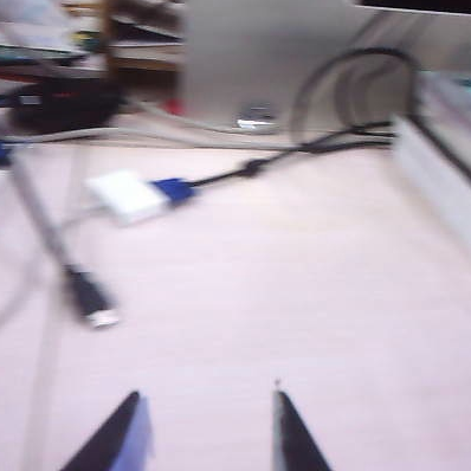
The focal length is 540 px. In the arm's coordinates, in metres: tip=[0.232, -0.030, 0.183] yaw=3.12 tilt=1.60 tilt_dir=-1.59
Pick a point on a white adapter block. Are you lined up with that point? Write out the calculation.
White adapter block: at (127, 195)
Spot straight below the gripper: below the image
Gap right in the image ≈ -0.093 m
Gap up in the image ≈ 0.320 m
Image right, in the arm's axes = (cos(yaw), sin(yaw)) = (cos(3.12), sin(3.12)) = (-1.000, 0.022)
Image up, in the arm's axes = (-sin(yaw), cos(yaw)) = (-0.022, -1.000)
Move = gap right * image right + gap up * image up = -0.093 * (-1.000, 0.022) + 0.320 * (-0.022, -1.000) = (0.086, -0.322) m
Goal = tip + move = (0.232, -0.030) + (0.086, -0.322) = (0.318, -0.352) m
Distance to move = sqrt(0.086^2 + (-0.322)^2) = 0.333 m
Lined up (within 0.02 m)? 0.333 >= 0.02, so no
